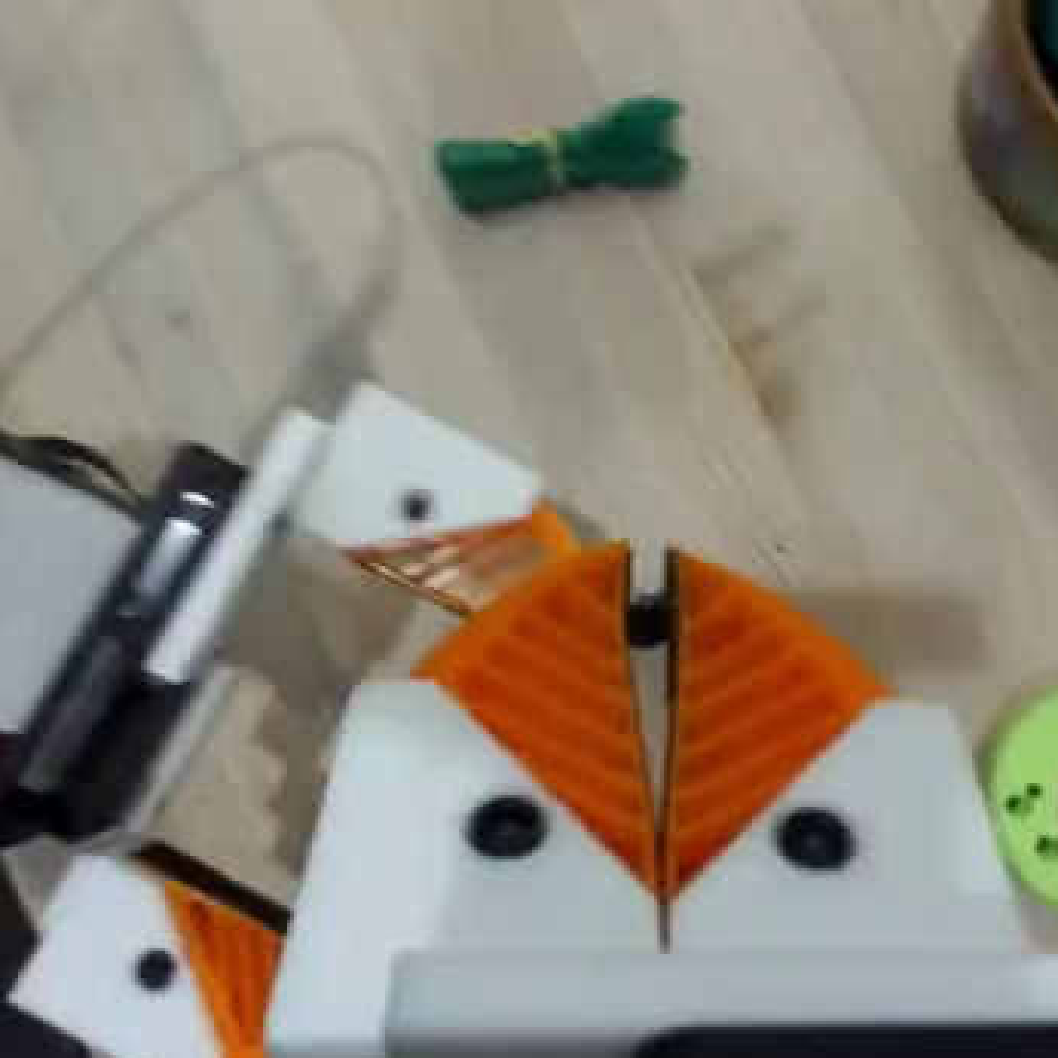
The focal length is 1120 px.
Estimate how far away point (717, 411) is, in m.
0.461
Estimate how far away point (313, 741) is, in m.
0.456
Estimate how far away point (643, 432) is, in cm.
46.1
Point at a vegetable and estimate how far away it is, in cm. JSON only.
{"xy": [558, 148], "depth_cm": 44.3}
